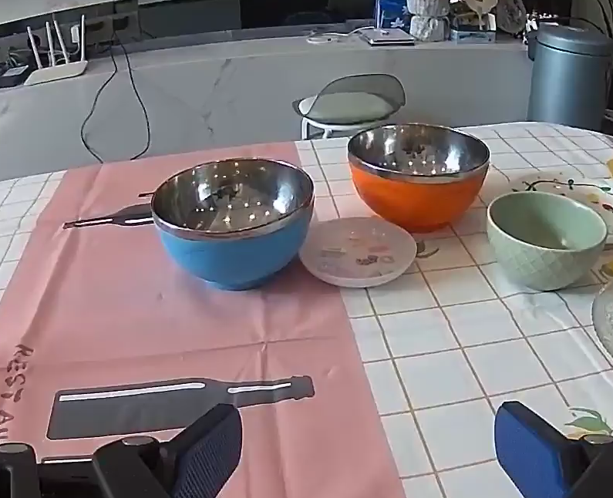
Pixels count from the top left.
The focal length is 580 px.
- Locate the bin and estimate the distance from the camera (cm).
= (570, 75), 146.2 centimeters
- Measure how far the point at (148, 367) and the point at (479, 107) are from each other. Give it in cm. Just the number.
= 155.9
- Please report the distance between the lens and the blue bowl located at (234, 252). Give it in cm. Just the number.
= 38.9
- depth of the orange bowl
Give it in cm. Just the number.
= 45.8
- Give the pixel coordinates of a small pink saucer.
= (358, 252)
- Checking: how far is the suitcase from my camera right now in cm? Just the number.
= suitcase not visible
